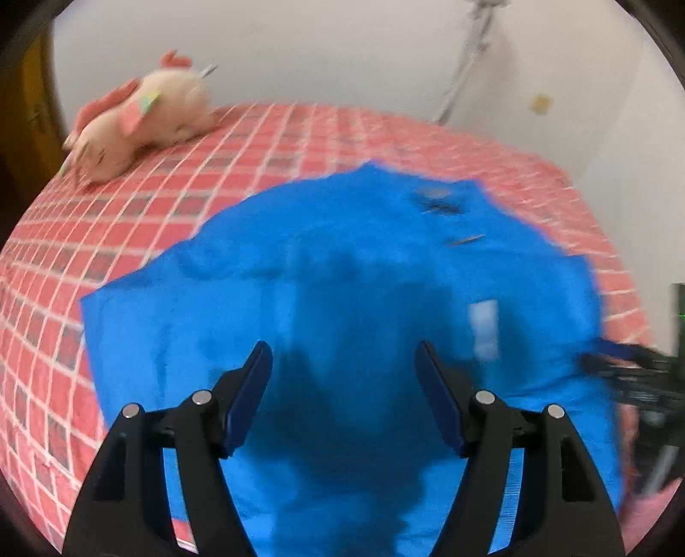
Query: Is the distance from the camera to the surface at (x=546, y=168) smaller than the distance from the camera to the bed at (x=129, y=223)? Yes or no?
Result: no
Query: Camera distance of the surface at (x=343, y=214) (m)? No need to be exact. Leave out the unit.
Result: 0.25
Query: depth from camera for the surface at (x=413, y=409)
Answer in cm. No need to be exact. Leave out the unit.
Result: 16
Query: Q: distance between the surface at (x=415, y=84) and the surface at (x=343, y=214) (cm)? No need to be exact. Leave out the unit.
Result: 83
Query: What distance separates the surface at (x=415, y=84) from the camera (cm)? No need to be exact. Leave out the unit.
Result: 71
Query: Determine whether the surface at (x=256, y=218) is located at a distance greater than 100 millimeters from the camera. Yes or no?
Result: yes
